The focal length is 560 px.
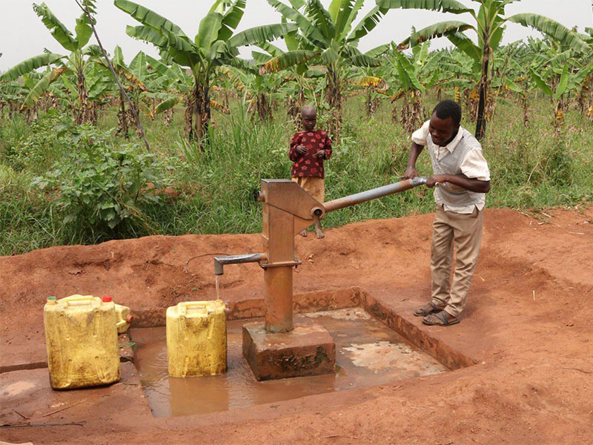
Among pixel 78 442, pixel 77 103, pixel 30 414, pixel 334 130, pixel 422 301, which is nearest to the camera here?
pixel 78 442

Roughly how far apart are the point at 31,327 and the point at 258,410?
2253 mm

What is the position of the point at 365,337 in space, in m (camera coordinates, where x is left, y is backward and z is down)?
(-0.55, -4.49, 0.91)

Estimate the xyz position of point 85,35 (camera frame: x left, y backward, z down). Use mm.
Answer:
(3712, -9906, -3281)

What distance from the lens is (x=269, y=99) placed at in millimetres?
17594

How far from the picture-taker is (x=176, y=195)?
673 centimetres

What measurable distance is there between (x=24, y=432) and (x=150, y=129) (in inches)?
588

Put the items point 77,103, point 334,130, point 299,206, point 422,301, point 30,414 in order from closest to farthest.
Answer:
point 30,414, point 299,206, point 422,301, point 334,130, point 77,103

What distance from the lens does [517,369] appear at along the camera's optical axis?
316 centimetres

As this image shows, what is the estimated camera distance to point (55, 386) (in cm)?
338

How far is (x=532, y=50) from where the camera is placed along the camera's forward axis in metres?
22.2

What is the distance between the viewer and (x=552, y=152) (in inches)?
310

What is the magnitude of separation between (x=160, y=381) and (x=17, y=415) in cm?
89

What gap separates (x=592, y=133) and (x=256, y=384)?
11087 millimetres

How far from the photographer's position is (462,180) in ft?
12.4

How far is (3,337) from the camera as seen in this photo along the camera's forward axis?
4195mm

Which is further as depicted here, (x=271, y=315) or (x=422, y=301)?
(x=422, y=301)

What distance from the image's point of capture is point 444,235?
429cm

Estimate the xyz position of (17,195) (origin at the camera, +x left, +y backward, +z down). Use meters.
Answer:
(3.13, -6.32, -0.30)

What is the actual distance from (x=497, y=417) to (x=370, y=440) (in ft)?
2.12

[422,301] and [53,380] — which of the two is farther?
[422,301]

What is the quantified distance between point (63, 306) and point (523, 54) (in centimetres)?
2299
